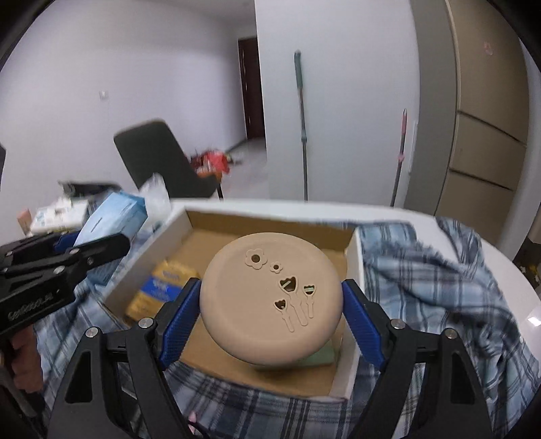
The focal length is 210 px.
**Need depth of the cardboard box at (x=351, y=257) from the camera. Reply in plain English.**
Approximately 21.7 cm.

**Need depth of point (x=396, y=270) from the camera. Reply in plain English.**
Approximately 20.2 cm.

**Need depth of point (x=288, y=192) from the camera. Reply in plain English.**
Approximately 141.0 cm.

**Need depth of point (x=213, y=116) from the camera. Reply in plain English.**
Approximately 269.8 cm.

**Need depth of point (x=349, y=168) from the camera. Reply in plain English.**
Approximately 118.7 cm.

